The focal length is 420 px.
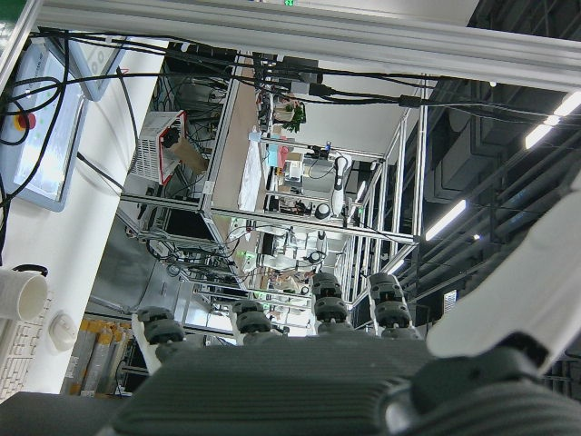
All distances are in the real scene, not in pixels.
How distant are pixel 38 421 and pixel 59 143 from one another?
1.711 ft

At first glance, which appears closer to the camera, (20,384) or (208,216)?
(20,384)

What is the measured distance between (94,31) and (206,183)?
171.6 cm

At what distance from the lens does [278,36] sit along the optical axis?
1.793ft

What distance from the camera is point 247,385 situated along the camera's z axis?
0.108 m

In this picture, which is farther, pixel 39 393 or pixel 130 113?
pixel 130 113

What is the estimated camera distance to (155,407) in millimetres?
103

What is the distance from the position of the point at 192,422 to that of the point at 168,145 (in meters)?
2.746

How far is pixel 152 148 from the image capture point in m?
2.546

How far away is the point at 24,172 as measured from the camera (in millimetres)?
759

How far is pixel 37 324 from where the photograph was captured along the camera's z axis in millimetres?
890

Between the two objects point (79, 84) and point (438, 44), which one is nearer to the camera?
point (438, 44)

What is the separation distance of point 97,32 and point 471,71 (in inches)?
19.70

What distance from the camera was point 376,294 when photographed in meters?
0.259

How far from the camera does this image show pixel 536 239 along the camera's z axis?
0.360 feet

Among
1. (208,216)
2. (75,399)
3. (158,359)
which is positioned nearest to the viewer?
(158,359)

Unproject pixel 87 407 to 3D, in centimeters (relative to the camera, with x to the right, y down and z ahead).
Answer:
(-34.5, 31.5, 70.8)

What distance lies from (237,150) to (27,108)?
6.712 feet

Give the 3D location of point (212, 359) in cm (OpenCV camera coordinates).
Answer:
(-2.2, 3.9, 11.9)

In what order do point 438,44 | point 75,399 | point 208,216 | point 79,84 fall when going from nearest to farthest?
point 438,44, point 75,399, point 79,84, point 208,216

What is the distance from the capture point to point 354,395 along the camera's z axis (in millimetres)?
103

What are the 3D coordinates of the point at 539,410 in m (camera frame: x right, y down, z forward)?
(0.054, 0.041, 0.091)

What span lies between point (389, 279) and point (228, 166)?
2.361m
